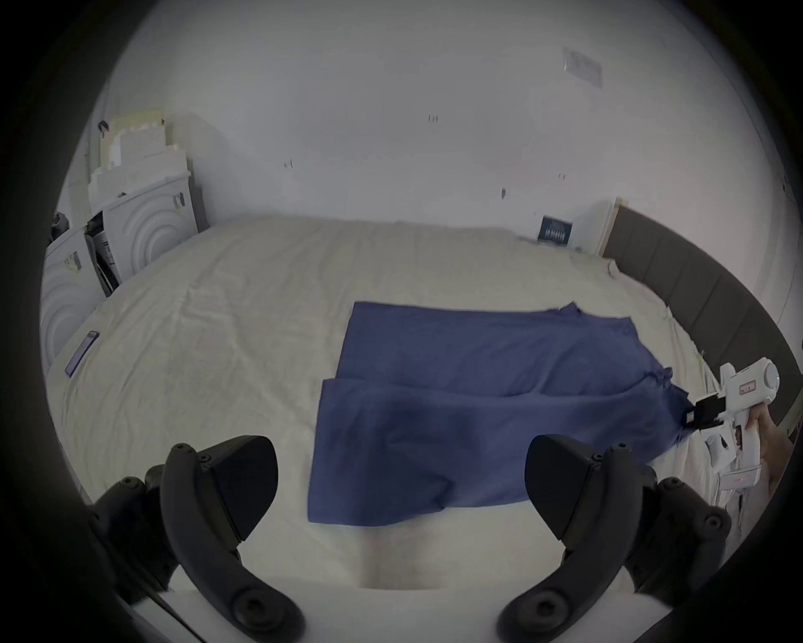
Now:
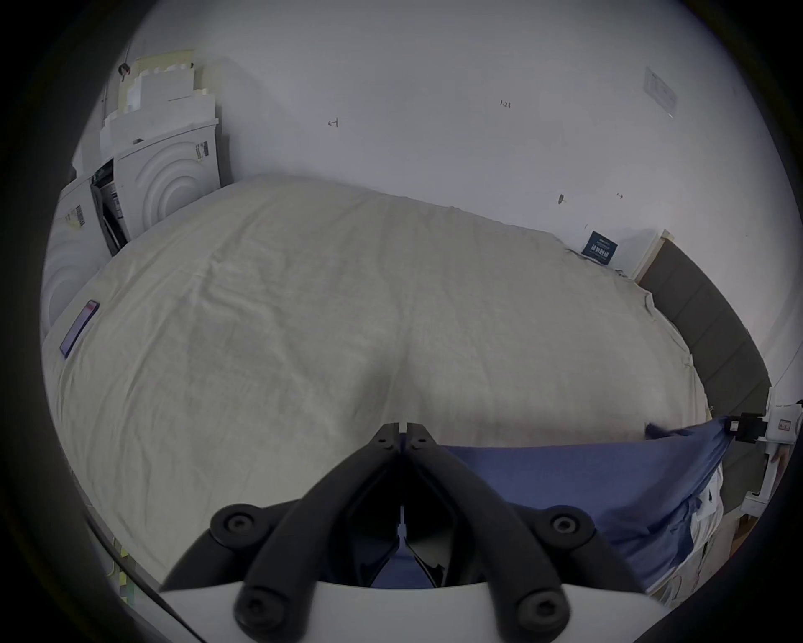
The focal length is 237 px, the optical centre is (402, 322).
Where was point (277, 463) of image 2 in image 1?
[222, 420]
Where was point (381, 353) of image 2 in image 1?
[310, 335]
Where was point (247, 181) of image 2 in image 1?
[220, 225]
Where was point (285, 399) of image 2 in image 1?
[234, 374]
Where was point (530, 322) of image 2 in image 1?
[459, 299]
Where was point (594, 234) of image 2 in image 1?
[545, 219]
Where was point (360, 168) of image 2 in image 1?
[316, 201]
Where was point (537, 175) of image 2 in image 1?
[475, 176]
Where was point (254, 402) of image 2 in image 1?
[211, 378]
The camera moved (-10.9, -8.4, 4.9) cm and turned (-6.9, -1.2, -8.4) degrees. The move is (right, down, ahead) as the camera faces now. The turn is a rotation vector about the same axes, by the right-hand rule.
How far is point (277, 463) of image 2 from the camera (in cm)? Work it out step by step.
Same point in image 1: (222, 420)
Lens distortion: too large to triangulate
Depth ≈ 19.5 cm
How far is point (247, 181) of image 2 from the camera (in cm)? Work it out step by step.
Same point in image 1: (220, 225)
Lens distortion: too large to triangulate
Depth ≈ 78.2 cm
